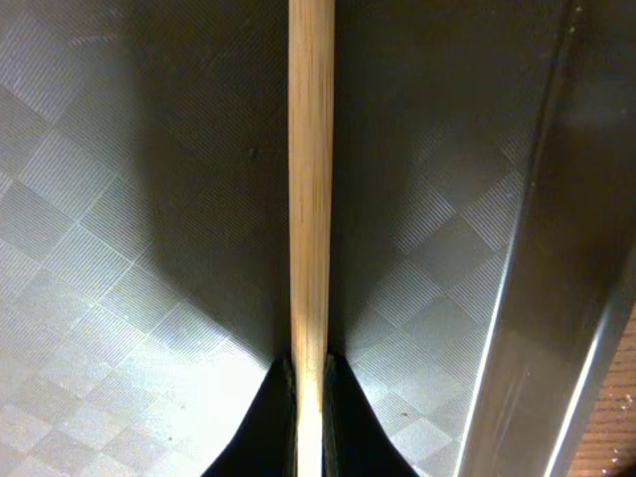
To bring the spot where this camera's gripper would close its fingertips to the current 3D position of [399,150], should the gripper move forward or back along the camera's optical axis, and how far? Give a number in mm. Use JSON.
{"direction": "back", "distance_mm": 18}

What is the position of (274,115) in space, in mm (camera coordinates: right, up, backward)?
(-7, 21, -73)

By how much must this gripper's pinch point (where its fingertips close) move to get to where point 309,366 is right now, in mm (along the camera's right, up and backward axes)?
(2, 6, -1)

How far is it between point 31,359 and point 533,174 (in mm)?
112

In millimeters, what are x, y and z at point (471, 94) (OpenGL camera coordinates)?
(26, 25, -74)

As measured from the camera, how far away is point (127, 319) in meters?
0.090

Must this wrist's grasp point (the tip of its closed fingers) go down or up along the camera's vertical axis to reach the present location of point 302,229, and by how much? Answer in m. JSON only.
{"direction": "up", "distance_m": 0.036}

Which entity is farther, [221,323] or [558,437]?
[558,437]

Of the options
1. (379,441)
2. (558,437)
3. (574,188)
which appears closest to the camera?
(379,441)

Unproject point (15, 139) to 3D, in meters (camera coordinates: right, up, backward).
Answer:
(-0.053, 0.017, -0.072)

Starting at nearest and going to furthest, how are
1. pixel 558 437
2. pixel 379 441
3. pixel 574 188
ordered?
pixel 379 441, pixel 574 188, pixel 558 437

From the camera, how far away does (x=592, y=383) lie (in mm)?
106

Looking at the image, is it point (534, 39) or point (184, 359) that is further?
point (184, 359)

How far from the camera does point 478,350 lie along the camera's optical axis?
0.325ft

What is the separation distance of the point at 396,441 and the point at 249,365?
45 millimetres

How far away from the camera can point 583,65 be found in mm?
74

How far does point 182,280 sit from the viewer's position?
0.285ft

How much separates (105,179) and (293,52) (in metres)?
0.041

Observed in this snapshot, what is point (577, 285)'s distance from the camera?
93 millimetres

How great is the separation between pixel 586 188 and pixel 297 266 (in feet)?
0.187

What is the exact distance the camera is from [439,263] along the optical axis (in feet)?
0.288

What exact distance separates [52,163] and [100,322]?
3.5cm

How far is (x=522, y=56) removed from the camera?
72 mm

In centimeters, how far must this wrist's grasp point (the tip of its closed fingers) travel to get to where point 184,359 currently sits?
2.7

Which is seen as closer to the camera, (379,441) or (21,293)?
(379,441)

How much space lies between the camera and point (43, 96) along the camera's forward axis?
0.070 m
